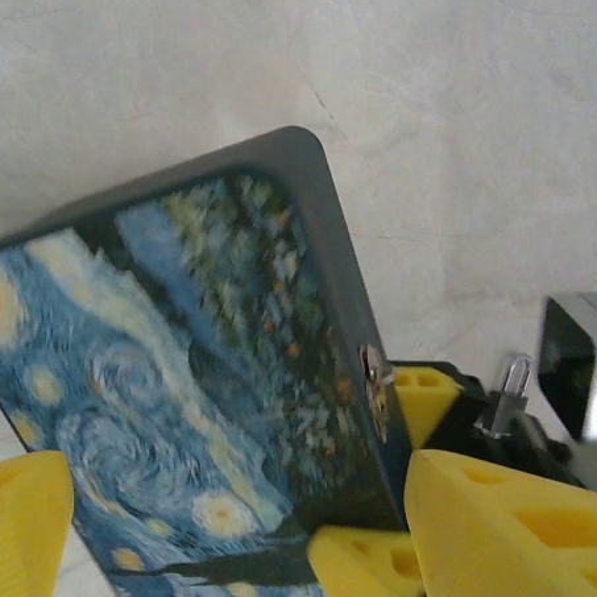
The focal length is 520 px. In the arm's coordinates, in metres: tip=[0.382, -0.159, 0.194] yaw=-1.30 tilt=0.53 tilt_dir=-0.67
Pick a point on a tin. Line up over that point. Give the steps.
Tin: pixel (190, 360)
Spot straight below the gripper: (136, 367)
Gap right in the picture: about 0.013 m
Gap up in the picture: about 0.004 m
Picture right, in the arm's axes = (cos(yaw), sin(yaw)) = (cos(-1.30), sin(-1.30)) = (0.267, -0.964)
Picture up, in the arm's axes = (-sin(yaw), cos(yaw)) = (0.964, 0.267)
Move = gap right * picture right + gap up * picture up = 0.013 * (0.267, -0.964) + 0.004 * (0.964, 0.267) = (0.007, -0.011) m
Target = tip + move = (0.382, -0.159) + (0.007, -0.011) = (0.389, -0.170) m
Length of the move = sqrt(0.007^2 + (-0.011)^2) = 0.013 m
Already lined up (within 0.02 m)? 0.013 < 0.02, so yes
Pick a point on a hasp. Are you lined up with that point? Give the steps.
Hasp: pixel (376, 367)
Spot straight below the gripper: (136, 367)
Gap right in the picture: about 0.080 m
Gap up in the picture: about -0.008 m
Picture right, in the arm's axes = (cos(yaw), sin(yaw)) = (cos(-1.30), sin(-1.30)) = (0.267, -0.964)
Picture up, in the arm's axes = (-sin(yaw), cos(yaw)) = (0.964, 0.267)
Move = gap right * picture right + gap up * picture up = 0.080 * (0.267, -0.964) + (-0.008) * (0.964, 0.267) = (0.014, -0.079) m
Target = tip + move = (0.382, -0.159) + (0.014, -0.079) = (0.396, -0.238) m
Length of the move = sqrt(0.014^2 + (-0.079)^2) = 0.080 m
Lined up (within 0.02 m)? 0.080 >= 0.02, so no
